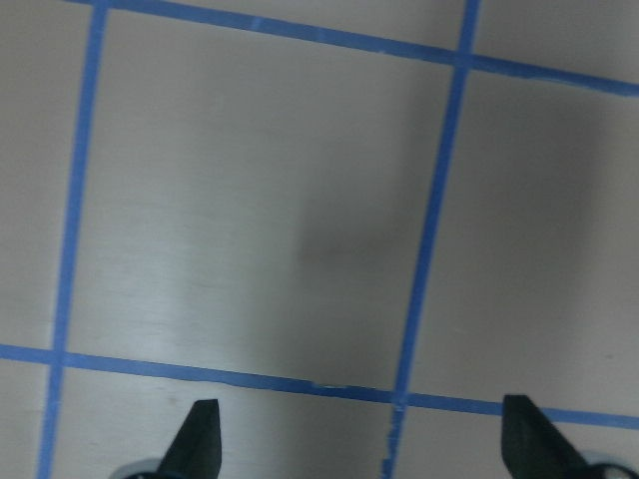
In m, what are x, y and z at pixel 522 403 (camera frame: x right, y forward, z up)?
(0.059, 0.135, -0.047)

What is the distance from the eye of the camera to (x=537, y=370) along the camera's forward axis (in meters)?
0.348

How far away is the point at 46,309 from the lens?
30.8cm

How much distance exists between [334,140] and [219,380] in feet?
0.609

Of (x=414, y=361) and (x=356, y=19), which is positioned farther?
(x=414, y=361)

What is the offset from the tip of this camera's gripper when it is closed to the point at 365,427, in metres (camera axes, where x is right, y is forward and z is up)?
(0.020, 0.179, -0.079)

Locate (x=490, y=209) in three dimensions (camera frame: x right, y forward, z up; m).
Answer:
(0.120, 0.331, 0.023)

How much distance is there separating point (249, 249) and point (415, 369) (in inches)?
5.87

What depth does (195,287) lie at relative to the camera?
31.6 cm

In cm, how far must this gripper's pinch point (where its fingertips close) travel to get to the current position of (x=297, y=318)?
16.8

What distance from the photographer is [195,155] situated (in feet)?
1.009

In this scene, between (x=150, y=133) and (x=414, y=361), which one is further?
(x=414, y=361)

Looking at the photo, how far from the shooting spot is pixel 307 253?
0.322m

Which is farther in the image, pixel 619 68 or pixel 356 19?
pixel 619 68

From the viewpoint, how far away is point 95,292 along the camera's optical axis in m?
0.310

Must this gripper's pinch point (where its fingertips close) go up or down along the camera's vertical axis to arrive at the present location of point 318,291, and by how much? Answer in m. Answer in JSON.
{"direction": "up", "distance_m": 0.022}

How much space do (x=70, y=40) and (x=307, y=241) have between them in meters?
0.199

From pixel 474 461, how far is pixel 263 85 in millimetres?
315

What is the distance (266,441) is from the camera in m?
0.332

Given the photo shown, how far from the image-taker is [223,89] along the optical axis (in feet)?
1.001

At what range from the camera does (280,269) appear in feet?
1.053

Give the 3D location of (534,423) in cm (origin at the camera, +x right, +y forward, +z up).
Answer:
(5.7, 12.5, -4.9)

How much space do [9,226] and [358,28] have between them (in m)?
0.264

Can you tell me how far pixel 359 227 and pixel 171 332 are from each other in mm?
149

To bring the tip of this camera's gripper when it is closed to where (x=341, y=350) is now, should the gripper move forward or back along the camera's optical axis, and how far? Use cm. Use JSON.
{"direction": "forward", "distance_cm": 17.1}
